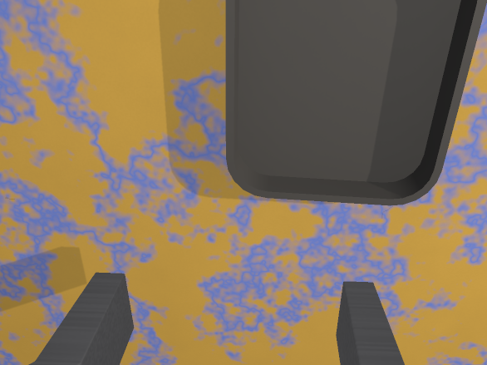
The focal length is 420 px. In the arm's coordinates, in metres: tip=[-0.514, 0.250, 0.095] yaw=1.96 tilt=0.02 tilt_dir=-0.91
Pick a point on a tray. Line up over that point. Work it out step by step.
Tray: at (346, 84)
Going straight down, the gripper lands at: (253, 182)
Error right in the image ≈ 0.036 m
Error up in the image ≈ 0.047 m
Image right, in the arm's axes = (cos(yaw), sin(yaw)) = (cos(1.96), sin(1.96)) = (-0.379, 0.925)
Image up, in the arm's axes = (-sin(yaw), cos(yaw)) = (-0.925, -0.379)
Move = error right × image right + error up × image up = 0.036 × (-0.379, 0.925) + 0.047 × (-0.925, -0.379) = (-0.057, 0.015) m
Target = tip + move = (-0.514, 0.250) + (-0.057, 0.015) = (-0.571, 0.265) m
Length of the move = √((-0.057)² + 0.015²) = 0.059 m
Lined up to begin with (within 0.02 m)? 0.059 ≥ 0.02, so no
